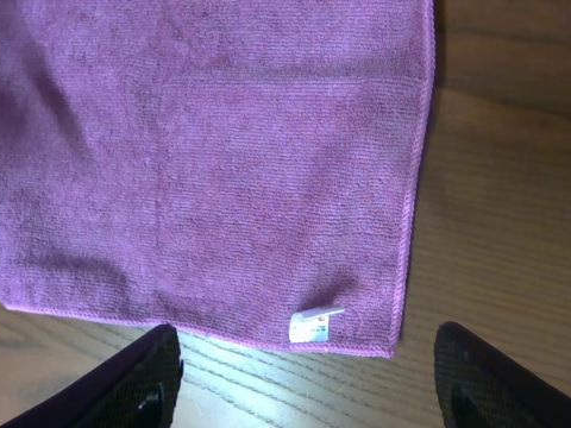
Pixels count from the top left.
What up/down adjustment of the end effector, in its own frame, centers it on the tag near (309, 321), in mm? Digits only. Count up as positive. -62
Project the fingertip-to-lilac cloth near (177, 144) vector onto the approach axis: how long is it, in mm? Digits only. 136
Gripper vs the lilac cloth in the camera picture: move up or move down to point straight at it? up
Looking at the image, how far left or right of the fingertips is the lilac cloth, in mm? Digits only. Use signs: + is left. +69
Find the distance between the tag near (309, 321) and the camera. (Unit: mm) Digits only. 198
